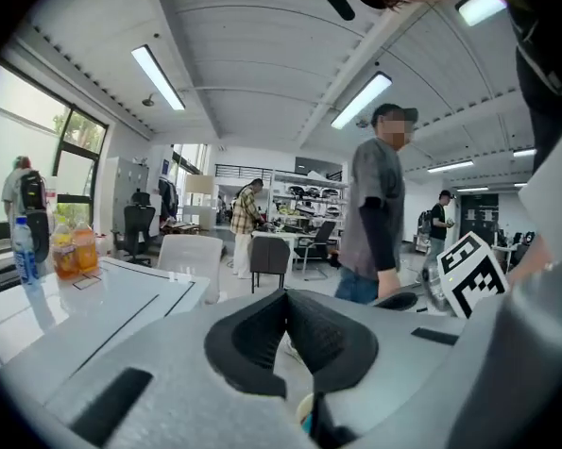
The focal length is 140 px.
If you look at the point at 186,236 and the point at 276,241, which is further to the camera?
the point at 276,241

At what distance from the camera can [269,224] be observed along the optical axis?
2.10 m

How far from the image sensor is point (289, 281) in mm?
2066

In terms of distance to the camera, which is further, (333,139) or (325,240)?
(333,139)

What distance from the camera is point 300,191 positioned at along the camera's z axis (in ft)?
9.57

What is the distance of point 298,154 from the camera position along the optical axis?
10.964 feet

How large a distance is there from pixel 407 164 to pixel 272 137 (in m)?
4.07

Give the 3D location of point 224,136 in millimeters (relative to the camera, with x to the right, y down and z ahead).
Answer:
(-1347, -2079, 2918)

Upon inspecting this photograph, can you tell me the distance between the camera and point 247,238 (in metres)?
2.10

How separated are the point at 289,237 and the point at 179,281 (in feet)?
5.28

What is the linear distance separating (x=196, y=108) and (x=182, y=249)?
276.7 centimetres

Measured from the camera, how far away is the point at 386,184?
0.50m

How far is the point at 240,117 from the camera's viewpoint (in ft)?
7.80

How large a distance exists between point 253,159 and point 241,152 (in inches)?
20.01

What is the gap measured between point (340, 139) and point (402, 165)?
8.096 ft

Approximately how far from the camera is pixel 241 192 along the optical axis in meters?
2.02

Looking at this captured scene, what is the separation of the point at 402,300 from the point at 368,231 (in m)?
0.38

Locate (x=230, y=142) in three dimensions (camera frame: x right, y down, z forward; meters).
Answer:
(-1.193, -1.930, 3.002)

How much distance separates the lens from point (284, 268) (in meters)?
1.47

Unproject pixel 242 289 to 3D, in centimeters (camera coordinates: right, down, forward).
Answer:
(-52.6, 88.2, 182.4)

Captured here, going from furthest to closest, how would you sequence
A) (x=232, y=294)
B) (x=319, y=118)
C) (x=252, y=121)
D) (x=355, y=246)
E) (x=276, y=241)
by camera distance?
(x=252, y=121)
(x=319, y=118)
(x=232, y=294)
(x=276, y=241)
(x=355, y=246)

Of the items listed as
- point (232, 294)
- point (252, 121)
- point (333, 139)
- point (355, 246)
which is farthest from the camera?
point (333, 139)

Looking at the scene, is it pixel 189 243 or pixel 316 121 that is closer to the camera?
pixel 189 243
